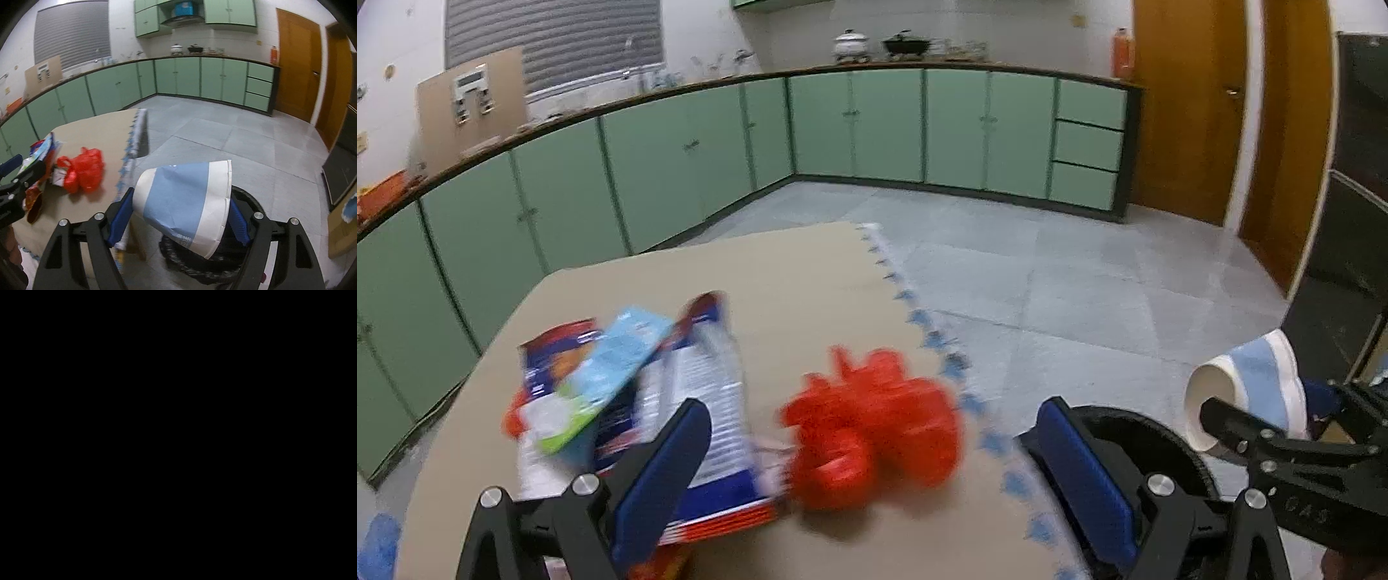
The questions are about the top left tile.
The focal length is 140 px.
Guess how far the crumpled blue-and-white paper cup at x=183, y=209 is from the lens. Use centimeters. From where the picture was taken, the crumpled blue-and-white paper cup at x=183, y=209 is about 9.1cm away.
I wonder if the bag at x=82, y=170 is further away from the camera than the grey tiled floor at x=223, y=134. no
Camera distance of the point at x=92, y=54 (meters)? The z-distance from the camera to the point at x=92, y=54 is 1.507m.
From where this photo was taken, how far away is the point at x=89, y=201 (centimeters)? The point at x=89, y=201 sits 20.1cm from the camera.
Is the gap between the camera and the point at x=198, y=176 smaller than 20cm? yes
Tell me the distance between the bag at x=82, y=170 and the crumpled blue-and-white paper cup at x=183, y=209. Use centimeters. The real-world distance between the bag at x=82, y=170 and the crumpled blue-and-white paper cup at x=183, y=209 is approximately 19.5cm.
